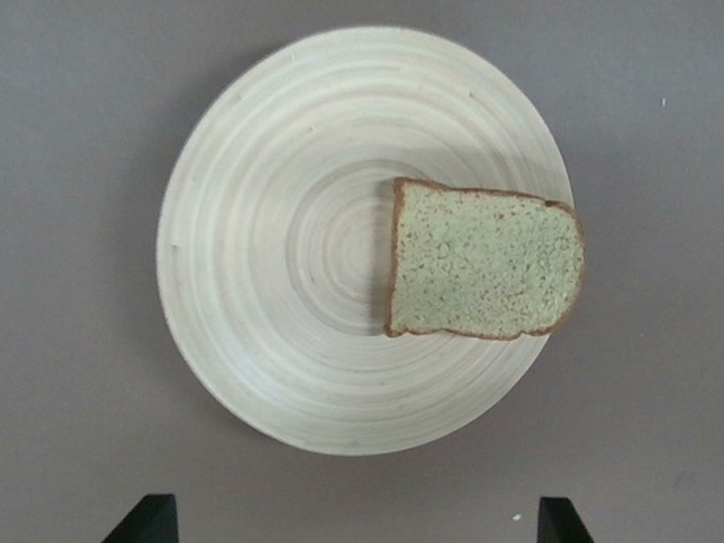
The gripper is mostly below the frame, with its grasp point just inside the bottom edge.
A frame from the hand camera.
Input: Distance from the jaw tips to the plate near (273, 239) along the approach axis?
Output: 281 millimetres forward.
Input: Does the TCP fall short of the bread near (488, 262) after 200 millimetres along its heading?
Output: yes
Input: In the wrist view, how should the gripper be shifted to sit in line with the bread near (488, 262)?
Output: The offset is 78 millimetres right and 66 millimetres up.
Input: I'm aiming for the plate: left or right from here?
Output: That's left.
Input: Give the vertical distance between the gripper's pointing direction and the plate in the hand-mounted camera view.
Output: Offset is 83 millimetres up.
